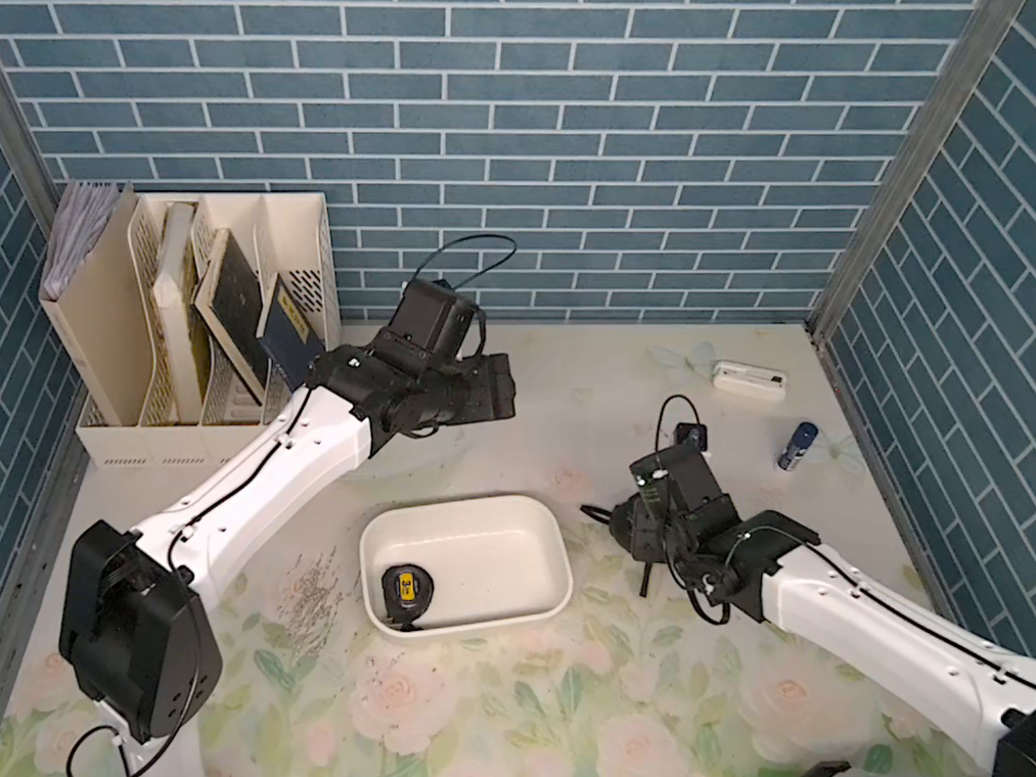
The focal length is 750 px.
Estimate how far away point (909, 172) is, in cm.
102.5
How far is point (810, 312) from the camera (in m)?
1.27
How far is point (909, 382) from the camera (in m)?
1.06
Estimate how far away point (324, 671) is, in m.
0.88
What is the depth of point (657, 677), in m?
0.88
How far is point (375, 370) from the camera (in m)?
0.60
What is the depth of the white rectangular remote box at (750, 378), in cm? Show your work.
Real size ≈ 11.8 cm
Endpoints: (711, 372), (789, 385)
Size in pixels = √((789 − 711)² + (385 − 372)²) = 79 px
Distance from the camera = focal length × real size ÷ size in pixels = 750 × 11.8 ÷ 79 = 112.0 cm
